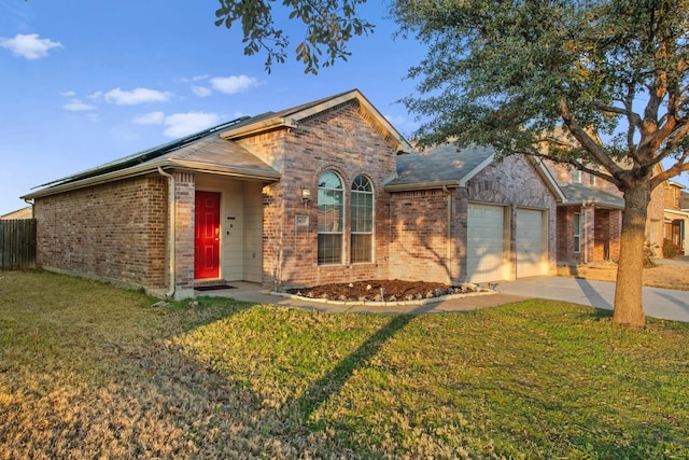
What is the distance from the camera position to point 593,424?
3793 millimetres

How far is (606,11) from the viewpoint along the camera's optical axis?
6.33 metres

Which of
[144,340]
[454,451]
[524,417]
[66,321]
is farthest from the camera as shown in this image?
[66,321]

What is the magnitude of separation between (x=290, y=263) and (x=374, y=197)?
3484 millimetres

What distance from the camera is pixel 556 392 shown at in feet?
14.8

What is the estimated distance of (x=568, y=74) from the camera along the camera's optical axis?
6.54 metres

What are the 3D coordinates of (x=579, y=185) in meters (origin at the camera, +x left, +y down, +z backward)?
(-11.57, -2.17, -21.81)

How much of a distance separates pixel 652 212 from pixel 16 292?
3059cm

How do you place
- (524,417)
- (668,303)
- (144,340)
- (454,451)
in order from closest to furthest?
(454,451) < (524,417) < (144,340) < (668,303)

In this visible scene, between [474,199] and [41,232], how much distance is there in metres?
14.9

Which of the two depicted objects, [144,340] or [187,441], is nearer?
[187,441]

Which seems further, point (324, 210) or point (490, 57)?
point (324, 210)

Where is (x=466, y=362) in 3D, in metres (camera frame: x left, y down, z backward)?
(-1.49, 1.62, -5.42)

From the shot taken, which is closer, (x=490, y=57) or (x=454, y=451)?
(x=454, y=451)

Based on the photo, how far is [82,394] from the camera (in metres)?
4.04

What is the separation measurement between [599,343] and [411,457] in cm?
468

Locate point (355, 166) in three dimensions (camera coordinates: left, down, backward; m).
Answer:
(-0.31, -1.76, -12.32)

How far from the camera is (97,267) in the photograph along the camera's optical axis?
38.9 feet

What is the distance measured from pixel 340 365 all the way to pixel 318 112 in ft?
25.4

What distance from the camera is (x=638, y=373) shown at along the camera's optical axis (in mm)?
5223

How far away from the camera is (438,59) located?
27.3 ft

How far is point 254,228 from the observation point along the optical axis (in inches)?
474

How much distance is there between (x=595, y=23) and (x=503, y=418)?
5.79m
